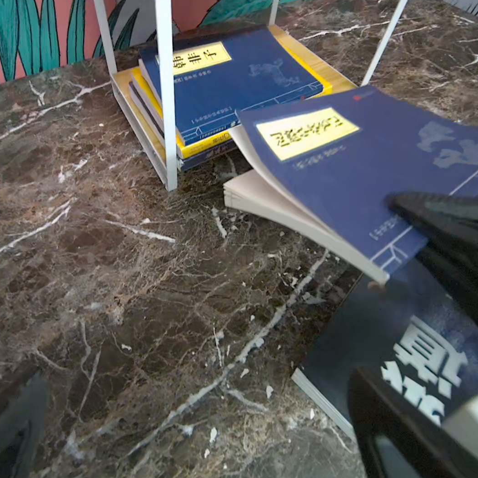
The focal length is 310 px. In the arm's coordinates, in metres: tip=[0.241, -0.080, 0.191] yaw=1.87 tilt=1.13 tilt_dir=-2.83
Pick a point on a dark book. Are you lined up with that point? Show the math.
Dark book: at (419, 345)
Spot straight below the gripper: (195, 431)
Error right in the picture ≈ 0.184 m
Error up in the picture ≈ 0.051 m
Picture right, in the arm's axes = (cos(yaw), sin(yaw)) = (cos(1.87), sin(1.87)) = (-0.295, 0.956)
Picture up, in the arm's axes = (-sin(yaw), cos(yaw)) = (-0.956, -0.295)
Move = error right × picture right + error up × picture up = 0.184 × (-0.295, 0.956) + 0.051 × (-0.956, -0.295) = (-0.103, 0.161) m
New position = tip + move = (0.241, -0.080) + (-0.103, 0.161) = (0.138, 0.081) m
Length of the move = √((-0.103)² + 0.161²) = 0.191 m
Lined up (within 0.02 m)? 0.191 ≥ 0.02, so no
